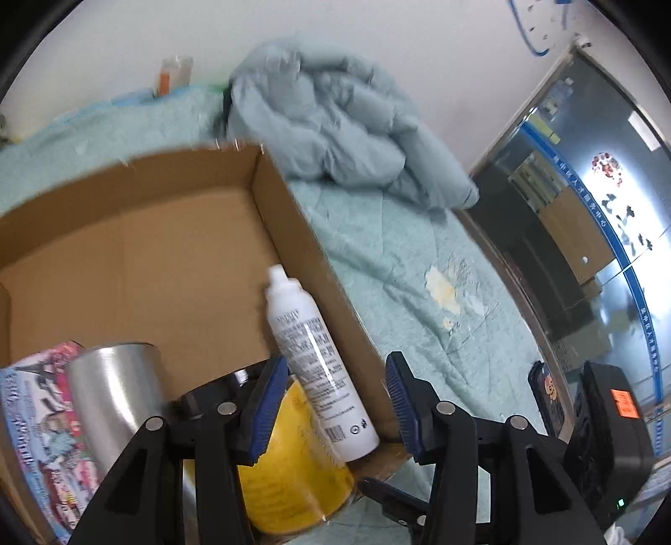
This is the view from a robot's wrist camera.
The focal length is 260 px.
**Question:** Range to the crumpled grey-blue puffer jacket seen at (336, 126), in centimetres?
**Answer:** Approximately 32.2 cm.

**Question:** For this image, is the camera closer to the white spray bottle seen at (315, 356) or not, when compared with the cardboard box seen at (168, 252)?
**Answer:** Yes

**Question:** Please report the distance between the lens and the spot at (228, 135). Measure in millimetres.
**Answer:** About 316 mm.

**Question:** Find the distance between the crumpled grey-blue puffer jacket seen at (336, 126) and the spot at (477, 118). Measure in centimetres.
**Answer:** My estimate is 164.8 cm.

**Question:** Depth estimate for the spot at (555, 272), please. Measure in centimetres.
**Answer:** That's 168.5 cm.

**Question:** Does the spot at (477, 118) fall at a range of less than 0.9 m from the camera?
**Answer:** No

